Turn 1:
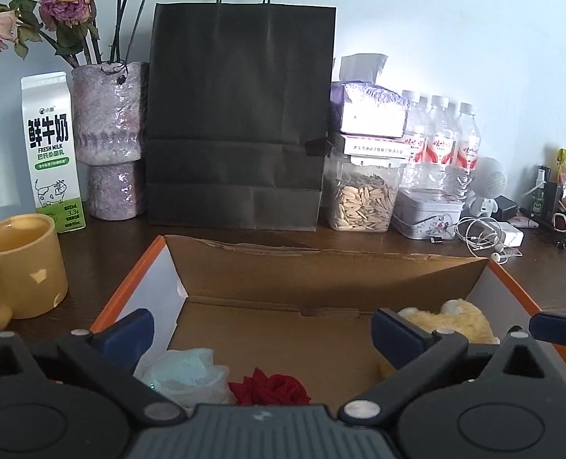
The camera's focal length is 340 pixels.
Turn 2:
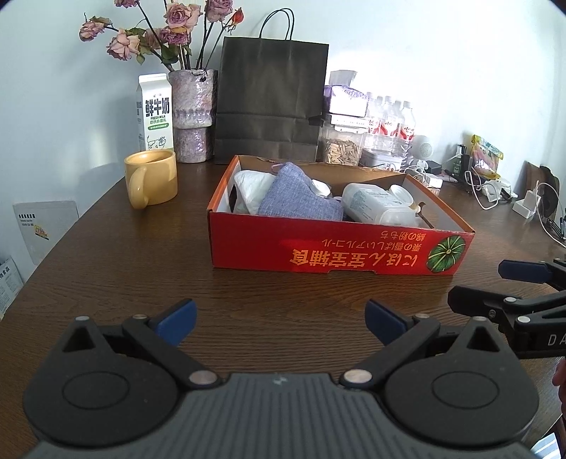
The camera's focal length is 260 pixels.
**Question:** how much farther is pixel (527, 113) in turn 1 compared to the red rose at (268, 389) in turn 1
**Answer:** Around 38.3 cm

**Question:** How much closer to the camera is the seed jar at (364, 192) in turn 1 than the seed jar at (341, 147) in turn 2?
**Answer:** 14.0 cm

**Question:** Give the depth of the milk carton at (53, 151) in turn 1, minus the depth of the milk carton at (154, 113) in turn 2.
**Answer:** -11.5 cm

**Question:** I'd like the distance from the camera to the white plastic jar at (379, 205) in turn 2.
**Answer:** Around 29.2 cm

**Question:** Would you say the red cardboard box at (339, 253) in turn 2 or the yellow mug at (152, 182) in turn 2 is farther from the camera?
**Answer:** The yellow mug

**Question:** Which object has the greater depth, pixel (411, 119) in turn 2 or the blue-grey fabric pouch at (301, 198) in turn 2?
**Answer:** Pixel (411, 119) in turn 2

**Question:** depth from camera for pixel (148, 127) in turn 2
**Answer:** Around 50.3 cm

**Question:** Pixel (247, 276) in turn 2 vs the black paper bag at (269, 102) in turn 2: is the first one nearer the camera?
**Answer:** Yes

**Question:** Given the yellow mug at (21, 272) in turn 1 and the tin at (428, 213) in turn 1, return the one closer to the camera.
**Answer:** The yellow mug

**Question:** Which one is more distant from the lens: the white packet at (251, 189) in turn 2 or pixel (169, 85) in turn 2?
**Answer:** Pixel (169, 85) in turn 2

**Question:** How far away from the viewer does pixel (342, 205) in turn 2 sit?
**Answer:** Around 34.6 cm

